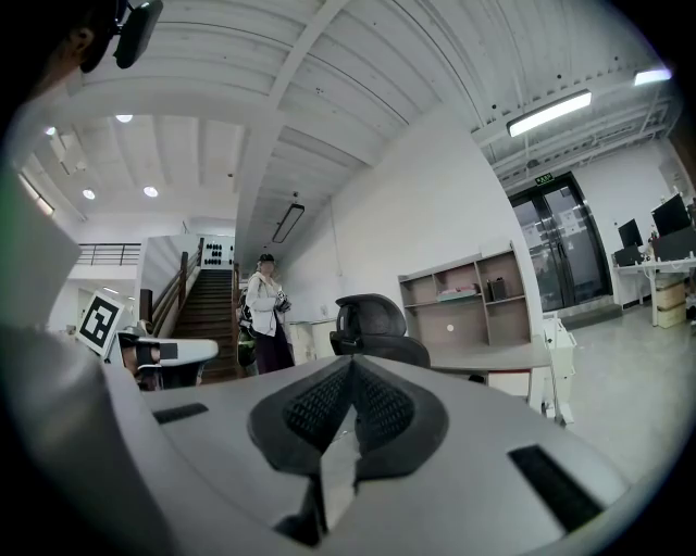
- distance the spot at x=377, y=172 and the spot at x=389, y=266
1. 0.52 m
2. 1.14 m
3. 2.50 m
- 2
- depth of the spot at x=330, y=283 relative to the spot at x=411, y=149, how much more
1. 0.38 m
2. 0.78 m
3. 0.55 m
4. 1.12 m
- 4
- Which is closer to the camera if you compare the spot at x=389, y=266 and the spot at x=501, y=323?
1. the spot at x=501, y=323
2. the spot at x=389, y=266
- 1
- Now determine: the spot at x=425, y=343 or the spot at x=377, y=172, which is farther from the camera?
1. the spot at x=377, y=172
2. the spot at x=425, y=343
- 1
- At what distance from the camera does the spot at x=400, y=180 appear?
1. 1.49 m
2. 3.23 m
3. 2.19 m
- 1
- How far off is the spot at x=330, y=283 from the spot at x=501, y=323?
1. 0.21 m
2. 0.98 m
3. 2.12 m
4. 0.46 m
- 3
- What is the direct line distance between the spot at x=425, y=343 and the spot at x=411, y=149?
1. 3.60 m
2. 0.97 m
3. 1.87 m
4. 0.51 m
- 3
